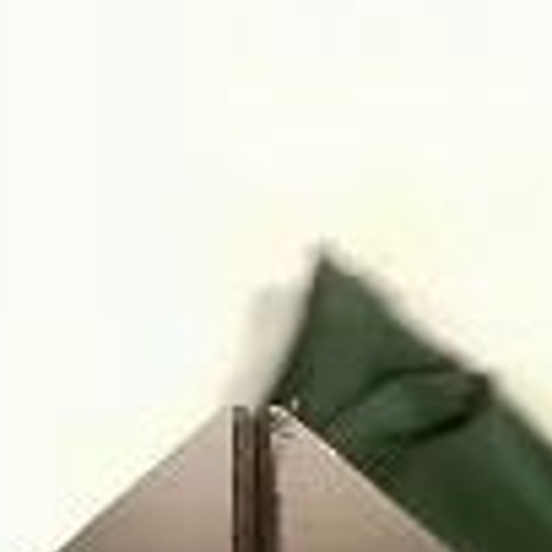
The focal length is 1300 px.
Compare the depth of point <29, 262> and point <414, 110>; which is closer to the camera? point <29, 262>
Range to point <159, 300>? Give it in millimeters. 492 millimetres
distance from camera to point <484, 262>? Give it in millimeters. 573 millimetres
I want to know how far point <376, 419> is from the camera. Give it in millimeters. 524 millimetres
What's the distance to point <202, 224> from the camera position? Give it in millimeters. 505 millimetres
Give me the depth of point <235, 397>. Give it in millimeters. 502 millimetres
